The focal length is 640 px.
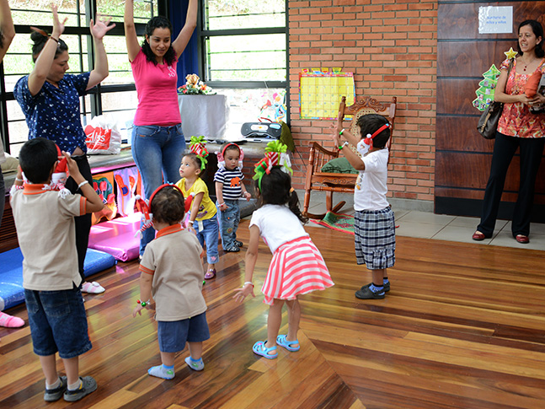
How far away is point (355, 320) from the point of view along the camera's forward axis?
11.9 ft

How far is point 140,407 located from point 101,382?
1.06 feet

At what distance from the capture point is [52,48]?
324 centimetres

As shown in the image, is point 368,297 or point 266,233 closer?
point 266,233

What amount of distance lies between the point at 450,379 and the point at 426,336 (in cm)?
48

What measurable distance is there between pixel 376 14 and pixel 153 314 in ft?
12.6

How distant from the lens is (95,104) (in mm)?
6490

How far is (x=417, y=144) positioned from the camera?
6170 mm

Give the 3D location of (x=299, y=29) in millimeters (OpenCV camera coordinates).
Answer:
(276, -1792, 6501)

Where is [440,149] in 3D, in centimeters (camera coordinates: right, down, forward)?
(159, -52, 601)

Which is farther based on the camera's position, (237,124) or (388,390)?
(237,124)

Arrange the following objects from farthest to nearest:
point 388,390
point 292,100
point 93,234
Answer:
point 292,100 → point 93,234 → point 388,390

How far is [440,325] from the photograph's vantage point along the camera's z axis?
3.54 m

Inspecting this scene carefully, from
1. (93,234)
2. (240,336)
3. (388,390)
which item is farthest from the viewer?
(93,234)

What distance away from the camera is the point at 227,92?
729 centimetres

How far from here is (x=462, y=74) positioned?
5.81 meters

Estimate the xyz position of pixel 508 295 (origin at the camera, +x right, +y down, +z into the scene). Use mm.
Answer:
(1462, 563, 3974)

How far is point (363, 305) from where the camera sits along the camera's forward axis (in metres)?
3.86

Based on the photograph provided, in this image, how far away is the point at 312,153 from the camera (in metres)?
5.99

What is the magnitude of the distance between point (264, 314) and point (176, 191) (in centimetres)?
111

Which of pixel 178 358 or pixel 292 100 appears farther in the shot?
pixel 292 100

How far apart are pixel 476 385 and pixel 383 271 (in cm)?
117

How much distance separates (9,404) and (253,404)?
104 centimetres
